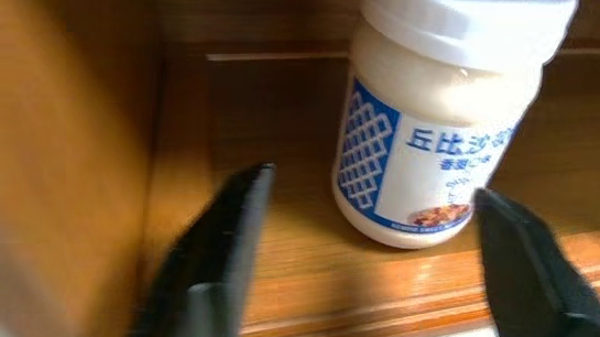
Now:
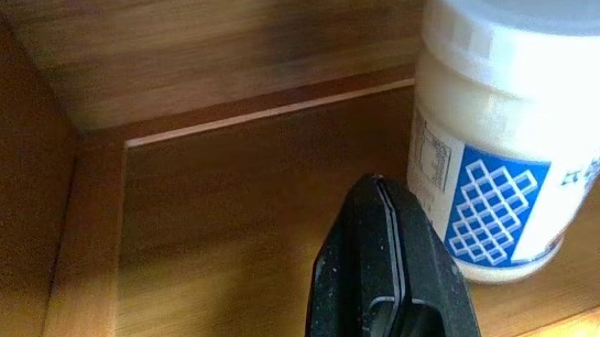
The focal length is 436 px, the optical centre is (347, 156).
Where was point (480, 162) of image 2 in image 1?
moved
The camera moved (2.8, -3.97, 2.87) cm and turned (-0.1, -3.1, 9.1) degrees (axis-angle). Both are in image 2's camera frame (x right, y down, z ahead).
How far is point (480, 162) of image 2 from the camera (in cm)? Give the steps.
In image 1: it moved, so can't triangulate
Estimated depth ≈ 11.6 cm
